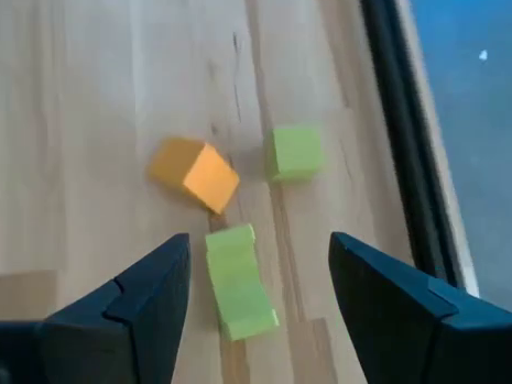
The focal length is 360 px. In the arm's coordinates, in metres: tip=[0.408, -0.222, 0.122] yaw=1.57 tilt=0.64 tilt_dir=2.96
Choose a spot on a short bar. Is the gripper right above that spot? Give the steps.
Short bar: pixel (240, 284)
Going straight down, the gripper lands at: (222, 267)
Gap right in the image ≈ 0.012 m
Gap up in the image ≈ -0.010 m
Image right, in the arm's axes = (cos(yaw), sin(yaw)) = (cos(1.57), sin(1.57)) = (0.001, 1.000)
Image up, in the arm's axes = (-sin(yaw), cos(yaw)) = (-1.000, 0.001)
Move = gap right · image right + gap up · image up = 0.012 · (0.001, 1.000) + (-0.010) · (-1.000, 0.001) = (0.010, 0.012) m
New position = tip + move = (0.408, -0.222) + (0.010, 0.012) = (0.418, -0.210) m
Distance to move = √(0.010² + 0.012²) = 0.016 m
Lined up (within 0.02 m)? 0.016 < 0.02, so yes
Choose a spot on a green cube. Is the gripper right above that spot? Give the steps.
Green cube: pixel (295, 153)
Going straight down, the gripper lands at: (222, 267)
Gap right in the image ≈ 0.043 m
Gap up in the image ≈ 0.069 m
Image right, in the arm's axes = (cos(yaw), sin(yaw)) = (cos(1.57), sin(1.57)) = (0.001, 1.000)
Image up, in the arm's axes = (-sin(yaw), cos(yaw)) = (-1.000, 0.001)
Move = gap right · image right + gap up · image up = 0.043 · (0.001, 1.000) + 0.069 · (-1.000, 0.001) = (-0.069, 0.043) m
New position = tip + move = (0.408, -0.222) + (-0.069, 0.043) = (0.339, -0.179) m
Distance to move = √((-0.069)² + 0.043²) = 0.081 m
Lined up (within 0.02 m)? 0.081 ≥ 0.02, so no
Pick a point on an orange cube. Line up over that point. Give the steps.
Orange cube: pixel (194, 174)
Going straight down, the gripper lands at: (222, 267)
Gap right in the image ≈ -0.019 m
Gap up in the image ≈ 0.054 m
Image right, in the arm's axes = (cos(yaw), sin(yaw)) = (cos(1.57), sin(1.57)) = (0.001, 1.000)
Image up, in the arm's axes = (-sin(yaw), cos(yaw)) = (-1.000, 0.001)
Move = gap right · image right + gap up · image up = -0.019 · (0.001, 1.000) + 0.054 · (-1.000, 0.001) = (-0.054, -0.019) m
New position = tip + move = (0.408, -0.222) + (-0.054, -0.019) = (0.354, -0.241) m
Distance to move = √((-0.054)² + (-0.019)²) = 0.057 m
Lined up before the move (within 0.02 m)? 0.057 ≥ 0.02, so no
